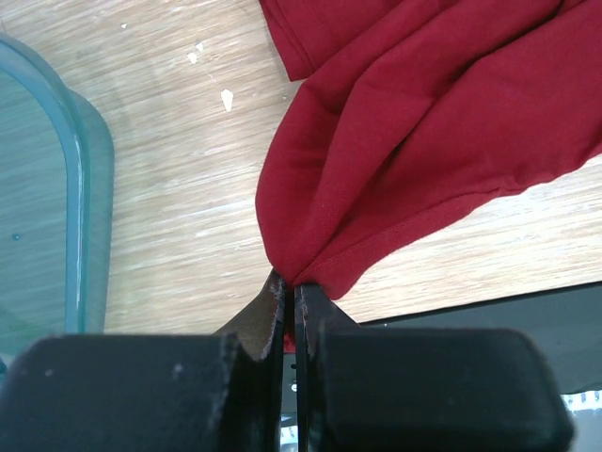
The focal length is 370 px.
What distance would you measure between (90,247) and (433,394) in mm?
289

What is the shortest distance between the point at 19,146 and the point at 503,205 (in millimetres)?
426

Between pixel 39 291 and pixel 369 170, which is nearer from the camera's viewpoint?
pixel 369 170

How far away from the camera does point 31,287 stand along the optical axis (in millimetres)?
378

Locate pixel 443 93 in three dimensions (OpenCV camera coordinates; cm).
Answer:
(9.1, -8.6, 23.6)

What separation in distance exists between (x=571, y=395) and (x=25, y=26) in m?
0.574

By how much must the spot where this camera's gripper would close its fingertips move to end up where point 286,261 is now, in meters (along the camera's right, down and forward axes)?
(-0.003, -0.005, -0.007)

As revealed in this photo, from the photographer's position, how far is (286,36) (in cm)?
26.7

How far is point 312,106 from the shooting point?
9.36 inches

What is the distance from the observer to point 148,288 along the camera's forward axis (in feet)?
1.190

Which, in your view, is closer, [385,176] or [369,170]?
[369,170]

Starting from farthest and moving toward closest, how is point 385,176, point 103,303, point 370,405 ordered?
point 103,303 > point 385,176 > point 370,405

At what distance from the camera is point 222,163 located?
0.315 metres

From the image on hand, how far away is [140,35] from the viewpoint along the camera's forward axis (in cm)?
29.1

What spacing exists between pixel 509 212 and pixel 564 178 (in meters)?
0.047

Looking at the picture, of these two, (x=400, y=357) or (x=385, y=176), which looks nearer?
(x=400, y=357)

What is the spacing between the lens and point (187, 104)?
303 millimetres

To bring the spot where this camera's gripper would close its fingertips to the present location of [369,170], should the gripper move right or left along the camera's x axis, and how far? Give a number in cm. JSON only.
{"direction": "right", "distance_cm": 4.0}

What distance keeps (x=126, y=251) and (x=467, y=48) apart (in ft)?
1.082

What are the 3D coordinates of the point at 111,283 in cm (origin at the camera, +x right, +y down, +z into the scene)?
(-19.0, 5.6, 36.6)

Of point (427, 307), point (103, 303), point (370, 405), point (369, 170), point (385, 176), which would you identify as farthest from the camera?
point (103, 303)

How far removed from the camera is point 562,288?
315 millimetres

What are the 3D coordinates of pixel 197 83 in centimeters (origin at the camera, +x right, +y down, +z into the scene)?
(-8.5, -11.7, 29.7)

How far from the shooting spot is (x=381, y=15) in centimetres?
24.9

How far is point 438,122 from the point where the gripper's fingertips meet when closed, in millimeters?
147

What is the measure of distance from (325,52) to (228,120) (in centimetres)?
9.5

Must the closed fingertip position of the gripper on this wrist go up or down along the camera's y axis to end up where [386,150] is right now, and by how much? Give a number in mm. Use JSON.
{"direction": "up", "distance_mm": 64}
